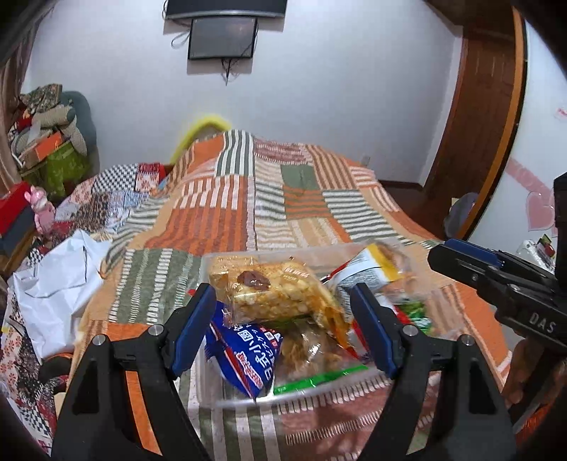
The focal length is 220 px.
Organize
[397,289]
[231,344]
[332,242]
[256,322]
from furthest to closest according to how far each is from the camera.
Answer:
[332,242] → [397,289] → [256,322] → [231,344]

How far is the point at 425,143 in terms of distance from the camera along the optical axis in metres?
1.76

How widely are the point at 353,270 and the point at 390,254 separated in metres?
0.07

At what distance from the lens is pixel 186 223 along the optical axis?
1.349 feet

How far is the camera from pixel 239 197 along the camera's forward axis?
1.621 ft

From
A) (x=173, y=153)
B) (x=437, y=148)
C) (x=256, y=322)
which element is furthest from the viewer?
(x=437, y=148)

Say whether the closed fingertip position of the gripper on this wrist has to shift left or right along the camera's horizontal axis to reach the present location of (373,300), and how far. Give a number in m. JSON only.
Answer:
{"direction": "right", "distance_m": 0.043}

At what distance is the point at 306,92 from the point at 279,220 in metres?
1.22

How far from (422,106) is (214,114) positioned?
1.80m

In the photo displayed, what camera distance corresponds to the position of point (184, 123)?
47.90 inches

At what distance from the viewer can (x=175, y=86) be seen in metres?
1.03

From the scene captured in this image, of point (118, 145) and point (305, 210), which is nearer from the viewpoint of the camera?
point (305, 210)

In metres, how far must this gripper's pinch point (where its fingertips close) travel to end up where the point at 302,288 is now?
0.05

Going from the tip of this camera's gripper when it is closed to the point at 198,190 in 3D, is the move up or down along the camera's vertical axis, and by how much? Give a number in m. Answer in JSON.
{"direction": "up", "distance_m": 0.128}

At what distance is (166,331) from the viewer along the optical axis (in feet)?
0.23

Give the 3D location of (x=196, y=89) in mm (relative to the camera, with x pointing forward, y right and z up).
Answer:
(1092, -559, 886)

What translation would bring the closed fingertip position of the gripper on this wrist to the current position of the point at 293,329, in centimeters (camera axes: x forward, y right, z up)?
(5.0, 0.9, -5.5)

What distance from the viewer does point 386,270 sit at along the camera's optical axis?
0.566 feet

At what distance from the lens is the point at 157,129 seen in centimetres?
117.7

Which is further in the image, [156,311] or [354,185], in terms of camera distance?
[354,185]

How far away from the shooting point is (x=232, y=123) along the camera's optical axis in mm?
1319

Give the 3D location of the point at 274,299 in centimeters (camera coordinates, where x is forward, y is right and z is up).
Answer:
(16.6, -0.8, -5.5)

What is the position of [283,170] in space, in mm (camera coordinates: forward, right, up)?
(626, -2, 174)

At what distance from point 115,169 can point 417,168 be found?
8.303 feet

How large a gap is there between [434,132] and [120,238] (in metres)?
2.53

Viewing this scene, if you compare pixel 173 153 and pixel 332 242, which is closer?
pixel 332 242

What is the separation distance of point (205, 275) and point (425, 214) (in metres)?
2.12
